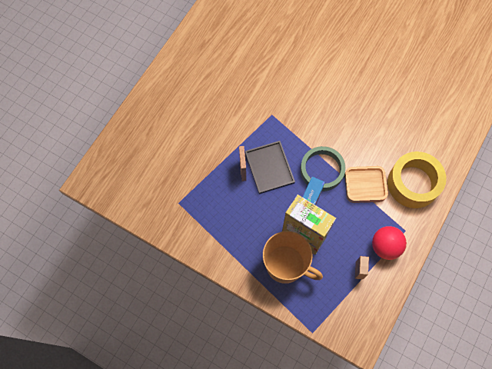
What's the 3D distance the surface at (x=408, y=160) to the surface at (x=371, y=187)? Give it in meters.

0.095 metres.

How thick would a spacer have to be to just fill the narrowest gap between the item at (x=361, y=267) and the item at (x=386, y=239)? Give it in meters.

0.024 metres.

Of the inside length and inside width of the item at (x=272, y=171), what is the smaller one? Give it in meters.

0.074 metres.

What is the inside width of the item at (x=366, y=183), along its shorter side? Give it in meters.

0.065 metres.

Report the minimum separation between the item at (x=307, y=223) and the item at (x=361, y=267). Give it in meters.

0.075 metres.

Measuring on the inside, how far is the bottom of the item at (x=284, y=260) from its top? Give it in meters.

0.087 metres.

